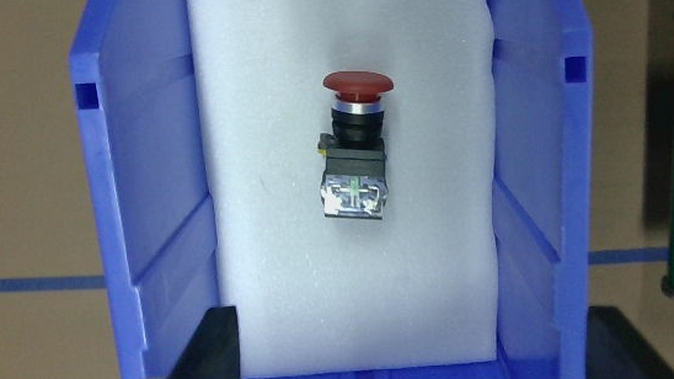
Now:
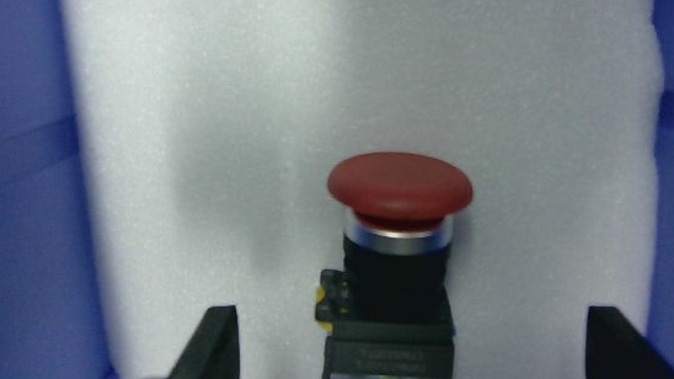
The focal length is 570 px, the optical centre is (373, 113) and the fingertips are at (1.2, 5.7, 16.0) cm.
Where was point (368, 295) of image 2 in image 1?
[344, 136]
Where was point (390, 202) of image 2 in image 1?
[353, 87]
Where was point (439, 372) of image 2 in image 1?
[378, 173]
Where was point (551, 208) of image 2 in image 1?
[439, 102]
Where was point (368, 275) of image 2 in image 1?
[344, 125]
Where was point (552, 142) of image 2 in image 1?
[439, 65]
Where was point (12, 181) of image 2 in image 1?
[159, 87]
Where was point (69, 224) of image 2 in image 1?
[189, 109]
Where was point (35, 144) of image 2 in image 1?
[170, 68]
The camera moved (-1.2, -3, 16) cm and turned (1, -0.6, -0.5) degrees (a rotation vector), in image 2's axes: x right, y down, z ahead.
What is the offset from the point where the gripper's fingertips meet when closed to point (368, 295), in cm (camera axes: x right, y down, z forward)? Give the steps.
In image 1: (344, 136)
Lens distortion: small
Without the rotation = (344, 136) rotated by (-1, 0.6, 0.5) degrees = (350, 146)
Shift in y = 146 − 295 = -149 px
Pixels from centre = 146 − 113 = 33 px
Depth = (focal length × move down − pixels from centre × move ahead) ÷ shift = (570 × (-3) − 33 × 16) ÷ (-149) = (-1710 − 528) ÷ (-149) = -2238 ÷ (-149) = 15.0 cm
Right of the camera = (x − centre x) × depth ÷ focal length = (368 − 373) × 15.0 ÷ 570 = -0.1 cm
Down from the camera = (y − centre y) × depth ÷ focal length = (295 − 113) × 15.0 ÷ 570 = 4.8 cm
Offset = (right, down, depth) − fingertips = (-0.1, 4.8, 15.0) − (1.2, 5.7, 16.0) = (-1.3, -0.9, -1.0) cm
Between the fingers? maybe
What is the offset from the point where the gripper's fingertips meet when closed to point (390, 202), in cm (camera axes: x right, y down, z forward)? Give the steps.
In image 1: (353, 87)
Lens distortion: small
Without the rotation = (353, 87) rotated by (-1, 0.6, 0.5) degrees = (359, 97)
Shift in y = 97 − 202 = -105 px
Pixels from centre = 97 − 113 = -16 px
Depth = (focal length × move down − pixels from centre × move ahead) ÷ shift = (570 × (-3) − (-16) × 16) ÷ (-105) = (-1710 − (-256)) ÷ (-105) = -1454 ÷ (-105) = 13.8 cm
Right of the camera = (x − centre x) × depth ÷ focal length = (390 − 373) × 13.8 ÷ 570 = 0.4 cm
Down from the camera = (y − centre y) × depth ÷ focal length = (202 − 113) × 13.8 ÷ 570 = 2.2 cm
Offset = (right, down, depth) − fingertips = (0.4, 2.2, 13.8) − (1.2, 5.7, 16.0) = (-0.8, -3.5, -2.2) cm
Between the fingers? no
